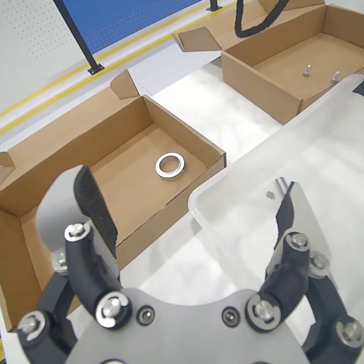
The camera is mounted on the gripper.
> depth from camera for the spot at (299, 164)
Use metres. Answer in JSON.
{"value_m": 0.317}
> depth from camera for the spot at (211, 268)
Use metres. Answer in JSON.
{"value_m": 0.267}
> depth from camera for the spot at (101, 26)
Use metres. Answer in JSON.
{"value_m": 1.508}
